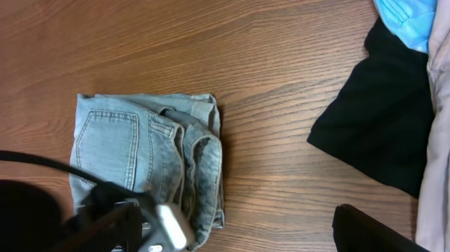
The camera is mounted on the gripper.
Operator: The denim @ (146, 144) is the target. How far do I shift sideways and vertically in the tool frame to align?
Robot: 12.8 cm left, then 9.0 cm down
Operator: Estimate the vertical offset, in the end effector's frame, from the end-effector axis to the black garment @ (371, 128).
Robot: 4.0 cm down
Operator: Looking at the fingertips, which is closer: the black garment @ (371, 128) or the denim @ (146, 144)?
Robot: the black garment
